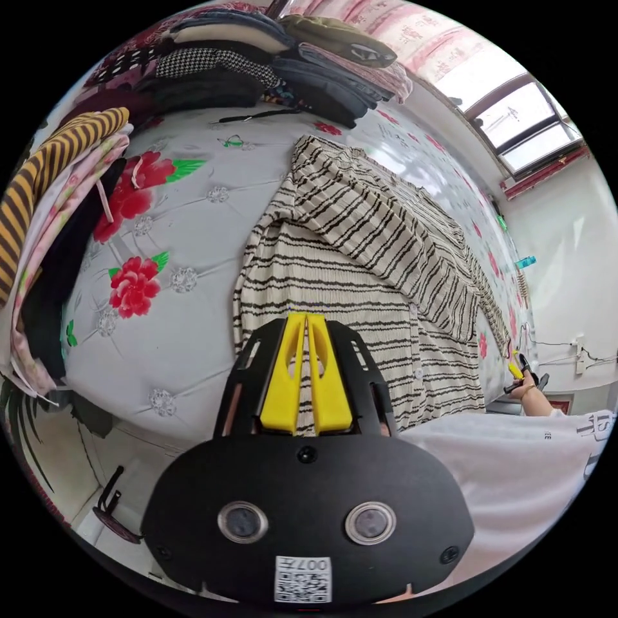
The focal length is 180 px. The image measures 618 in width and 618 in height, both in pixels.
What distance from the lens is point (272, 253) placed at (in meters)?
0.22

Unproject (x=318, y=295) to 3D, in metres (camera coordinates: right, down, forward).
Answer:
(0.008, -0.024, 0.232)

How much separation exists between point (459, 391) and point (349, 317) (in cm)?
33.4

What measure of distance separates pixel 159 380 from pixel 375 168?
1.903 ft

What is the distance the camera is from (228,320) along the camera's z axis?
190 mm

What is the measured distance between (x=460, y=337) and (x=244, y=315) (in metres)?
0.43

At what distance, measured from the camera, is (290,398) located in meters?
0.07

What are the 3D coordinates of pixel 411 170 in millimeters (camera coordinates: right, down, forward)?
(339, -485, 443)

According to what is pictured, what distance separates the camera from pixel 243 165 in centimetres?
23.3

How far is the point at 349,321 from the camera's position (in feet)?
0.79

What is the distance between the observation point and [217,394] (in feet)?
0.55

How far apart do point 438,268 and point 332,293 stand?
243 mm

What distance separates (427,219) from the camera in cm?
37.2

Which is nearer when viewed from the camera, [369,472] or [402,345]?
[369,472]

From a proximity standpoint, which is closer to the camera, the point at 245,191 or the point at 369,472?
the point at 369,472

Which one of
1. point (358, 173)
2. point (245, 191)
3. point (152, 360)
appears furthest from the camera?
point (358, 173)

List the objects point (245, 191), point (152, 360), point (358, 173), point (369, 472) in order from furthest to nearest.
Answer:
point (358, 173)
point (245, 191)
point (152, 360)
point (369, 472)

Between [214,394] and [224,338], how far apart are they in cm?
6.3

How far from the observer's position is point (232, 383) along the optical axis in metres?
0.07

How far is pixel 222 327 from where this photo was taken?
187mm

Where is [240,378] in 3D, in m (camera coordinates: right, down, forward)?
(-0.032, 0.029, 0.075)

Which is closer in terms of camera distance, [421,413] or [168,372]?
[168,372]

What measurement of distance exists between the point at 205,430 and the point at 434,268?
1.475ft
